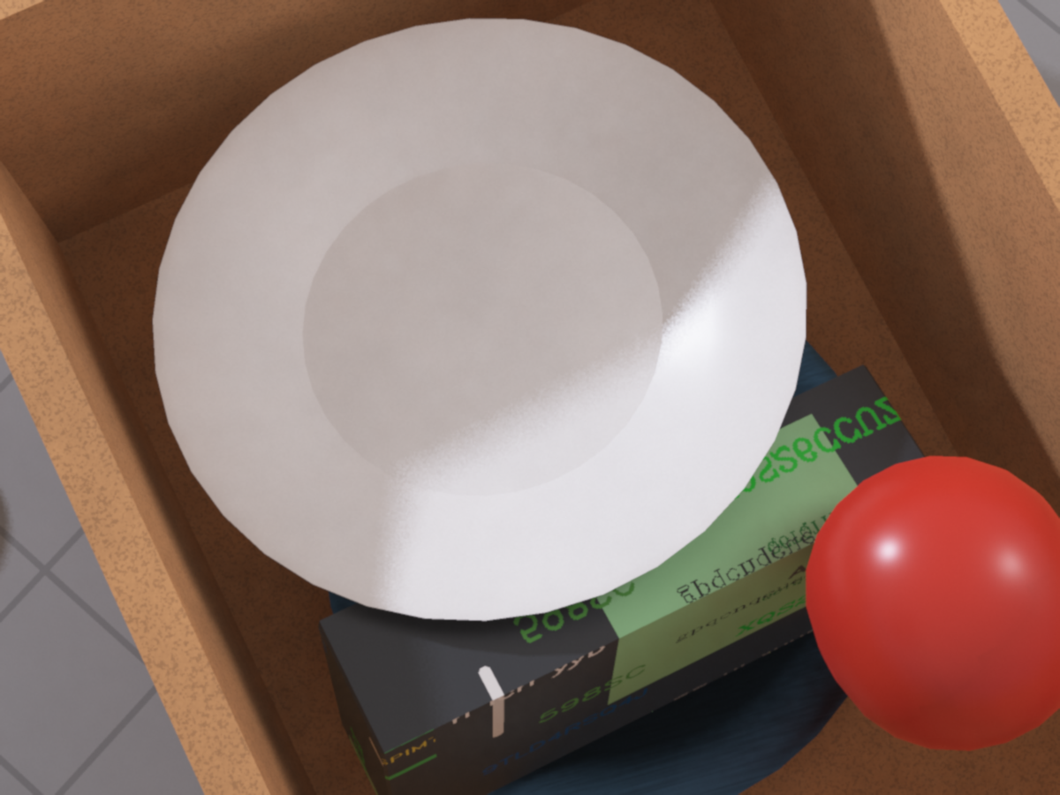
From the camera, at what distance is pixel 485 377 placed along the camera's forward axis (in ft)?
1.793

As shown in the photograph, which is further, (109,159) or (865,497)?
(109,159)

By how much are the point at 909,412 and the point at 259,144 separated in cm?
23.2

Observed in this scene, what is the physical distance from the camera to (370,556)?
1.700 feet

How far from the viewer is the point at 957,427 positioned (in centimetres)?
63.2

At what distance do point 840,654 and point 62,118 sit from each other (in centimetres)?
26.3

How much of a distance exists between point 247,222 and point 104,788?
18.9 cm

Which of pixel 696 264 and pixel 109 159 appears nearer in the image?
pixel 696 264

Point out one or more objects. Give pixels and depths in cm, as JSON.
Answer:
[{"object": "plate", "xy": [480, 319], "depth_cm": 55.3}]

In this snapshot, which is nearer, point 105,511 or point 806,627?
point 105,511

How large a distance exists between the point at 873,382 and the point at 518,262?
0.104m

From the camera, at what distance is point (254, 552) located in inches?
24.79

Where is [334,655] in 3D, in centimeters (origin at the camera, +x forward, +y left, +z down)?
(50.9, 5.0, 6.7)

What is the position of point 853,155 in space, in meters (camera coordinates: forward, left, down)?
(0.609, -0.100, -0.075)

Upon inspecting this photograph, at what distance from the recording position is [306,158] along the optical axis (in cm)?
56.5

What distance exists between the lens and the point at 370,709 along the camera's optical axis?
50.3 centimetres

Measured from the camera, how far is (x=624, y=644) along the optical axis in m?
0.519

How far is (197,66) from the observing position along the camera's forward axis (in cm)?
56.9
